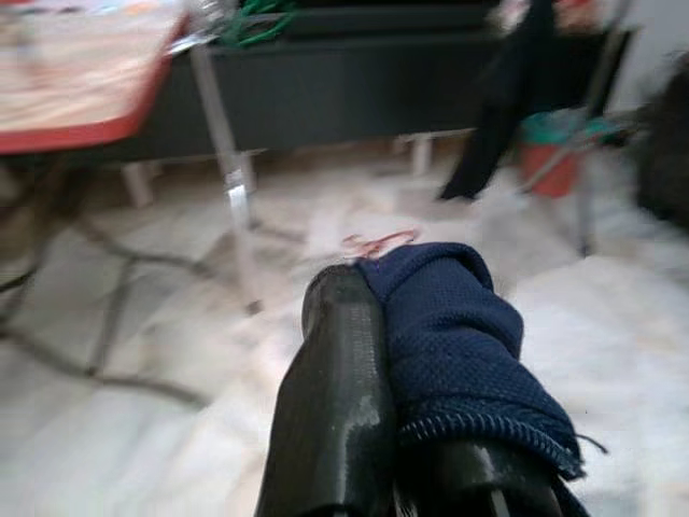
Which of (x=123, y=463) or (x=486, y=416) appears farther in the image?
(x=123, y=463)

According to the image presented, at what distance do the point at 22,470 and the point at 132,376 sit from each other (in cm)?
25.8

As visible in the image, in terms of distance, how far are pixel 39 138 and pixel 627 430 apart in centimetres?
112.6

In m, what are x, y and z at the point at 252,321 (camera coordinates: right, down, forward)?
(-0.263, 0.173, 1.184)

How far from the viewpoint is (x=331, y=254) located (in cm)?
142.0

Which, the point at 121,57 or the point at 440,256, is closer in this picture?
the point at 440,256

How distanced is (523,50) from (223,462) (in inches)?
44.55

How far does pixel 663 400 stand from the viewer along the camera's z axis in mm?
965

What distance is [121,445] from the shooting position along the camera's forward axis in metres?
0.902

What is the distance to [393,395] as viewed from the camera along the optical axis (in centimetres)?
6.2

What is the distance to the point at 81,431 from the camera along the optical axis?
92.5 cm

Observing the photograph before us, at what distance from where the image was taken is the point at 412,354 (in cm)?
6.5

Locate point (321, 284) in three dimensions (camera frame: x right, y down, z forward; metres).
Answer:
(-0.006, 0.005, 0.087)

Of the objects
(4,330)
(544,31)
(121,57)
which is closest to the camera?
(121,57)

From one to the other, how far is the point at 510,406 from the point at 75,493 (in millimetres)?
1042

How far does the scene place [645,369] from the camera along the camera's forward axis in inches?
40.49

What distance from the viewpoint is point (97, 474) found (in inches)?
33.84

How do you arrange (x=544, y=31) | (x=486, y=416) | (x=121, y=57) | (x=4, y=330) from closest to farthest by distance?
(x=486, y=416), (x=121, y=57), (x=4, y=330), (x=544, y=31)

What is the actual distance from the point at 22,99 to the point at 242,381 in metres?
0.744

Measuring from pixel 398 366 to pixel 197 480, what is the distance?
0.944 m

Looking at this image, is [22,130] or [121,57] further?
[121,57]

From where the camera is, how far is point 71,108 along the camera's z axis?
43.8 cm

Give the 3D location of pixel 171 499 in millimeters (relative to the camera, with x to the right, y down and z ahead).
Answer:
(-339, 462, 828)
